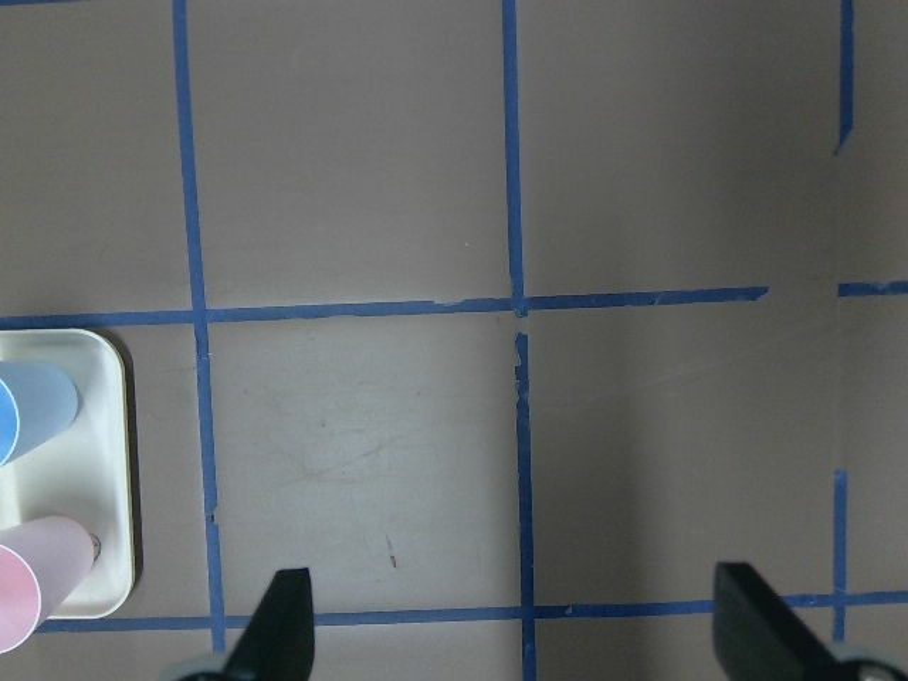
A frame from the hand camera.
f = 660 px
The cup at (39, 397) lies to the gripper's left.
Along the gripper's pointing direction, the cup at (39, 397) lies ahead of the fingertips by 11.1 inches.
